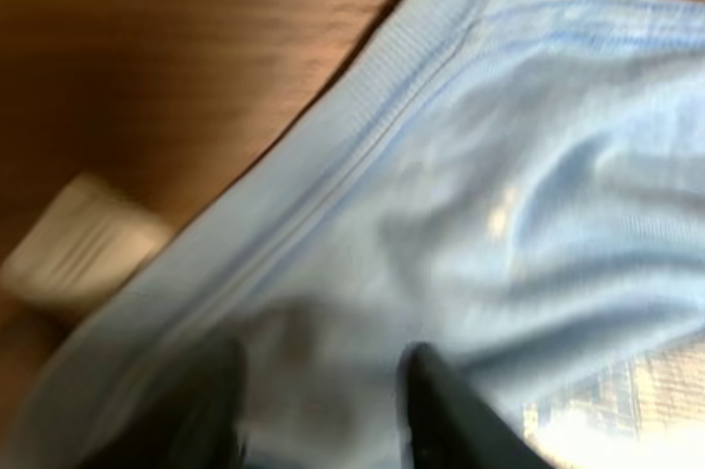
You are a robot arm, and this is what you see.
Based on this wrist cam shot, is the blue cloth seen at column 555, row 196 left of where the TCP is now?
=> No
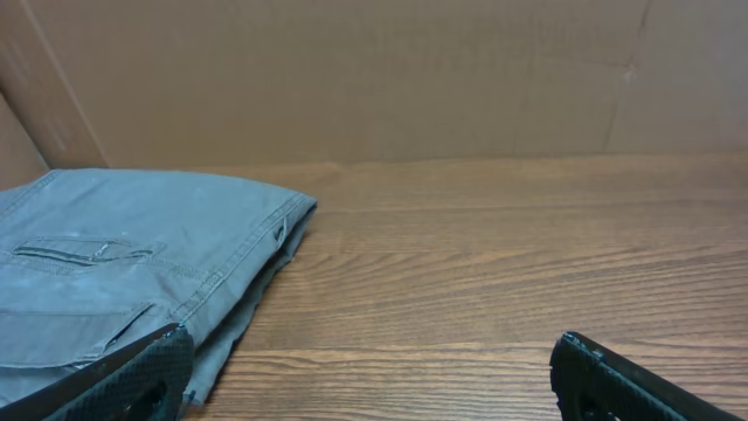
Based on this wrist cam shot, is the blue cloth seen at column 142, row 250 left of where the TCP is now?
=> Yes
